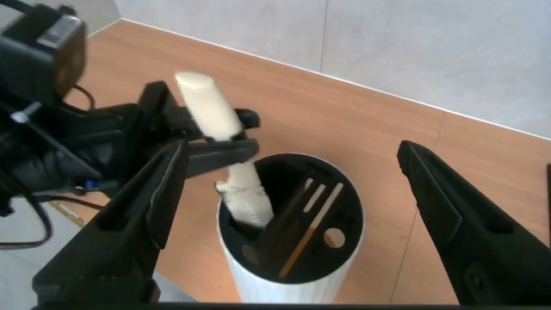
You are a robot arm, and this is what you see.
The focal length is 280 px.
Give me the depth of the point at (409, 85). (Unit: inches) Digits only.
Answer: 25.1
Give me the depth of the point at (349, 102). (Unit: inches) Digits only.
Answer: 28.0
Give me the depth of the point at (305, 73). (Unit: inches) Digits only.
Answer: 30.7
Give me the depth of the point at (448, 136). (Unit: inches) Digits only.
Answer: 23.8
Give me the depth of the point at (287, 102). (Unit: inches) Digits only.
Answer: 28.9
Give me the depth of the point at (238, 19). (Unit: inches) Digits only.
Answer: 29.7
